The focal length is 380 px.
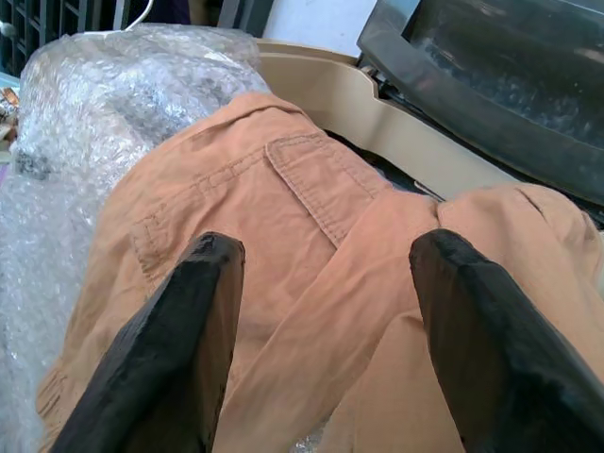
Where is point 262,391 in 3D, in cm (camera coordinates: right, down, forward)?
(-1.4, 5.6, 12.8)

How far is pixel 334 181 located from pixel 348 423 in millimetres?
98

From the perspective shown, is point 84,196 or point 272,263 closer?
point 272,263

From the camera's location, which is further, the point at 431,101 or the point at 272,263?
the point at 431,101

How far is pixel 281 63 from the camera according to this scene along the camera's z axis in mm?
434

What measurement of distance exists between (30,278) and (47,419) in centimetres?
11.2

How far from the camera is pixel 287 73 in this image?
1.466ft

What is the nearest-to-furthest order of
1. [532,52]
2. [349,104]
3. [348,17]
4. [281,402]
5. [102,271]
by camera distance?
1. [281,402]
2. [102,271]
3. [532,52]
4. [349,104]
5. [348,17]

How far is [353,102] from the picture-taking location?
516 mm

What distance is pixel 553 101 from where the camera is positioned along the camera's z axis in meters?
0.395

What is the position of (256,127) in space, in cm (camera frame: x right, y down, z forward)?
(-2.4, -4.8, 19.3)

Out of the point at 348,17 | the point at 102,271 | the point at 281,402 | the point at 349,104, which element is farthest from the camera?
the point at 348,17

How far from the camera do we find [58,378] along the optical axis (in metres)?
0.201

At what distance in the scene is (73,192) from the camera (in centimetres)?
23.0

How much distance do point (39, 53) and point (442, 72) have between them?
40.0 cm

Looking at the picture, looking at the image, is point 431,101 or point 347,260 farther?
point 431,101

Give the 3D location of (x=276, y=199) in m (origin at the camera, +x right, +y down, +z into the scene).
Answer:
(-0.012, -0.010, 0.168)

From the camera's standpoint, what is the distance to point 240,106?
0.662ft

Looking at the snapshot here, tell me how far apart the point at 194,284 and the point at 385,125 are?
1.569 feet

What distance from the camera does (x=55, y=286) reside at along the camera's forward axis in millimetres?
246

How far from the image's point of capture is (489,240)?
0.134 m
